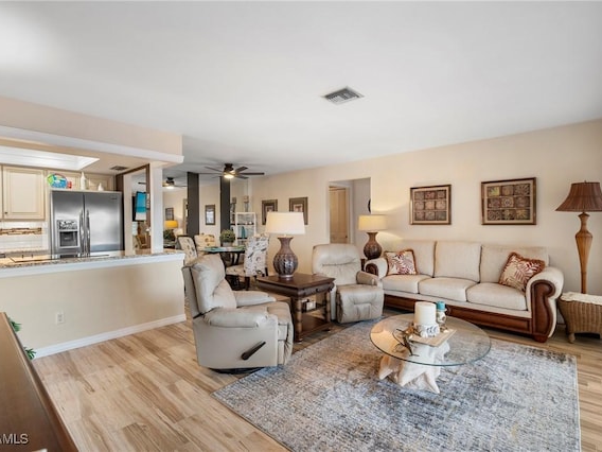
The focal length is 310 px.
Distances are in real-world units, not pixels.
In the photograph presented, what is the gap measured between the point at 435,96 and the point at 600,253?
280 cm

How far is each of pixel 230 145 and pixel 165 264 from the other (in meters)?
1.97

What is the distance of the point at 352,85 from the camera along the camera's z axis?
2.67m

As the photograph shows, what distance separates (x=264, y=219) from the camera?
8.03 m

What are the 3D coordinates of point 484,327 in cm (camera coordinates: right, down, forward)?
(220, 121, 382)

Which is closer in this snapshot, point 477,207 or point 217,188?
point 477,207

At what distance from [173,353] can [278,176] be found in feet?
17.1

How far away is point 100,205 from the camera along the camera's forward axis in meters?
4.72

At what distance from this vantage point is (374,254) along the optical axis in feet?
17.4

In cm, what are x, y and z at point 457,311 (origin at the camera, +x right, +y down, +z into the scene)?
(190, 104, 387)

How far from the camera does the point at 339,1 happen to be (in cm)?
165

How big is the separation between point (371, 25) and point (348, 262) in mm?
3040

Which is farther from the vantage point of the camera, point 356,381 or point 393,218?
point 393,218

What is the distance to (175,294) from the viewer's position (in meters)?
4.06

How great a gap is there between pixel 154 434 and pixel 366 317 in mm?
2614

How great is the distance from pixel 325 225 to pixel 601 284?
168 inches

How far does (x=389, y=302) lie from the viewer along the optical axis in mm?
4493

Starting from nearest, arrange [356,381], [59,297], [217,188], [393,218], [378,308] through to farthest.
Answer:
1. [356,381]
2. [59,297]
3. [378,308]
4. [393,218]
5. [217,188]

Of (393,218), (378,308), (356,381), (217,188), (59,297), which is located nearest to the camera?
(356,381)

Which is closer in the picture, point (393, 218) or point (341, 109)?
point (341, 109)

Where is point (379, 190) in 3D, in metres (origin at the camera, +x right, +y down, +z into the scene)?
(1.41, -0.64, 5.67)

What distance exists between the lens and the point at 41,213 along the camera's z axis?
4.58m

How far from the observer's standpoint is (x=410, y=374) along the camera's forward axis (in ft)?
8.00
